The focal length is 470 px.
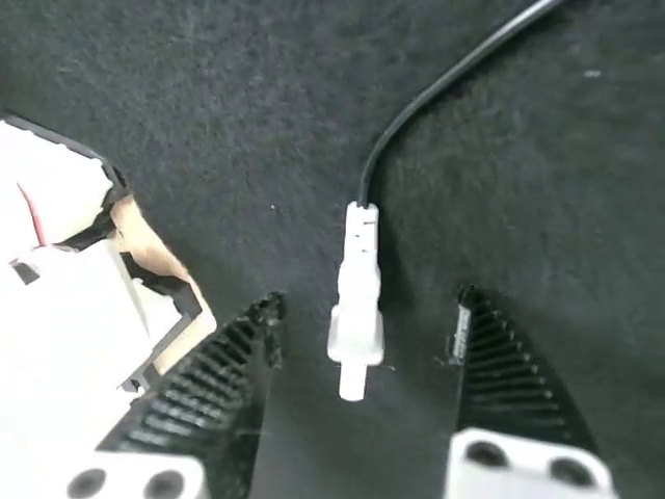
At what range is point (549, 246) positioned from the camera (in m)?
0.109

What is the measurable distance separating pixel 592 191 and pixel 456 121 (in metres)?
0.032

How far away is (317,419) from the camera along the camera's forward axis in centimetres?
17.8

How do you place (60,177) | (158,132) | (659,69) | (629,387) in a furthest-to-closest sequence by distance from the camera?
1. (60,177)
2. (158,132)
3. (629,387)
4. (659,69)

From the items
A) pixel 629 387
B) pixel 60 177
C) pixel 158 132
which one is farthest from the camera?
pixel 60 177

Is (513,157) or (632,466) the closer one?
(513,157)

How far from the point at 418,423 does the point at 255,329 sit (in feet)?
0.250

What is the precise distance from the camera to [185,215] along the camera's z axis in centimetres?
15.3

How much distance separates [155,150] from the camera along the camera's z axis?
0.145m

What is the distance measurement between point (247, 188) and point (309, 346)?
0.058 metres

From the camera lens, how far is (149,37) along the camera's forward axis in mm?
127

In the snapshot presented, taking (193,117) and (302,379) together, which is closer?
(193,117)

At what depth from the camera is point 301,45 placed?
110mm

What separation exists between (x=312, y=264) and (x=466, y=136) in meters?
0.059

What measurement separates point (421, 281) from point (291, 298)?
4.5 centimetres

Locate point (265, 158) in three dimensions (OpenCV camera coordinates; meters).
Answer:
(-0.017, -0.023, 0.130)

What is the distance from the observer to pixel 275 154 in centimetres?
12.8

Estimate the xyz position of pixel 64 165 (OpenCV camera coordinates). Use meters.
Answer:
(-0.088, -0.026, 0.160)

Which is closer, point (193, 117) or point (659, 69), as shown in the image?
point (659, 69)

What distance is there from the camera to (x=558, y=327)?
11.8 centimetres

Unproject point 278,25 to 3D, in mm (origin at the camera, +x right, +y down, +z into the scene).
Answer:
(-11, -50, 110)

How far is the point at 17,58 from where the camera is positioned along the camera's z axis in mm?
150

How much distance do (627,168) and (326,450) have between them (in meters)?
0.144
